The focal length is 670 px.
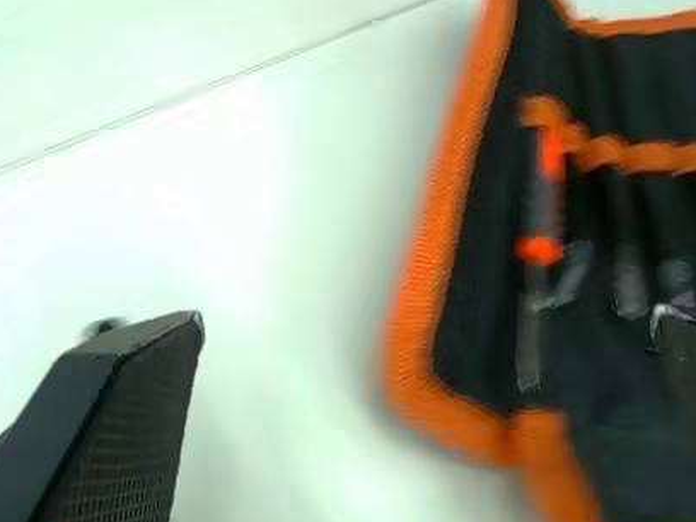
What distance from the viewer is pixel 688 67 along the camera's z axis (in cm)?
22.0

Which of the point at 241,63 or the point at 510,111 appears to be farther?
the point at 241,63

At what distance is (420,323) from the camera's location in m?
0.151

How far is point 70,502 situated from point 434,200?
12.3 centimetres

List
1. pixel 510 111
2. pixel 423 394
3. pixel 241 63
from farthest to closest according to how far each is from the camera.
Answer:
1. pixel 241 63
2. pixel 510 111
3. pixel 423 394

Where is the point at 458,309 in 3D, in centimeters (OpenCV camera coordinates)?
(2.6, 1.1, 15.6)

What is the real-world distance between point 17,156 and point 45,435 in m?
0.197

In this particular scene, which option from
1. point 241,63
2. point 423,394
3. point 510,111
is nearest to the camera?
point 423,394

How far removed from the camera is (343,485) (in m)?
0.154

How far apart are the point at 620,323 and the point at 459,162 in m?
0.058

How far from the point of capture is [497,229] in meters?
0.171

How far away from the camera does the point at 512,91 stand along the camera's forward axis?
0.190 m

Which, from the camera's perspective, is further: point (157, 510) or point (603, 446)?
point (603, 446)

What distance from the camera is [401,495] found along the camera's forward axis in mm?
151

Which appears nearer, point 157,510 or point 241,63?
point 157,510

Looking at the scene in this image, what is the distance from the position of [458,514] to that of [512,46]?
0.130 meters

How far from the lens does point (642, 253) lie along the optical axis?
18.1 cm

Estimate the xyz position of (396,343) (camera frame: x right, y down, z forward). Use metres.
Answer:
(0.011, 0.019, 0.151)

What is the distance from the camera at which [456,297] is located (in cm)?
15.8

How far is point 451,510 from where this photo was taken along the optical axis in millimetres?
148

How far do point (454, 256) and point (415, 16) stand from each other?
0.133 metres

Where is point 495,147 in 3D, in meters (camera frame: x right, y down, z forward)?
(0.040, -0.031, 0.180)

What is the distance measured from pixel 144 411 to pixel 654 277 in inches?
5.71
